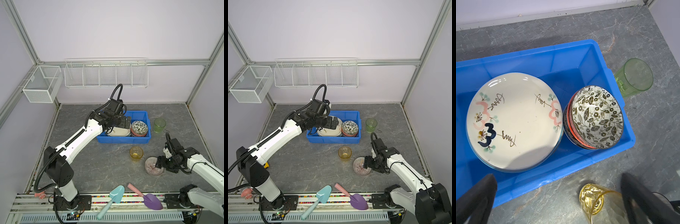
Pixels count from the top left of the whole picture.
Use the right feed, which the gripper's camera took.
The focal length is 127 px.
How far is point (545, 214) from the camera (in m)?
0.291
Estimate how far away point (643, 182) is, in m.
0.349
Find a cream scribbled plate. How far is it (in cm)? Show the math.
Location: (513, 120)
Opposite edges: (467, 138), (560, 106)
Span in pixels = sqrt((560 - 467)^2 + (138 - 106)^2) = 98 px
Physical span ≈ 20.0 cm
Distance from the camera = focal length * physical span / span in pixels = 127 * 20.0 / 98 = 25.9 cm
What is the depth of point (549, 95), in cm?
31.1
